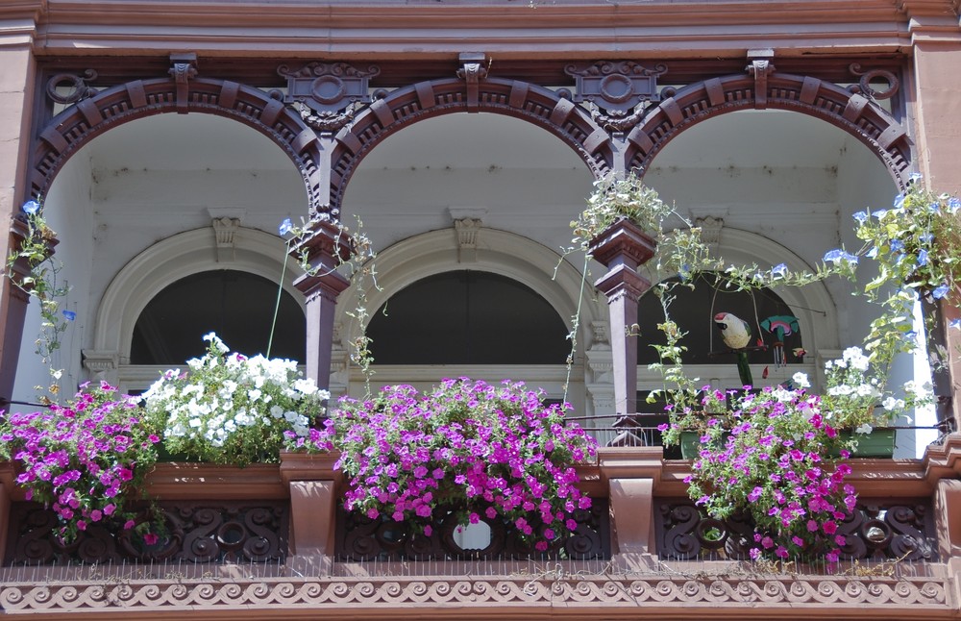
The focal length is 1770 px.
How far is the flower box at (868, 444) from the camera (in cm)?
915.6
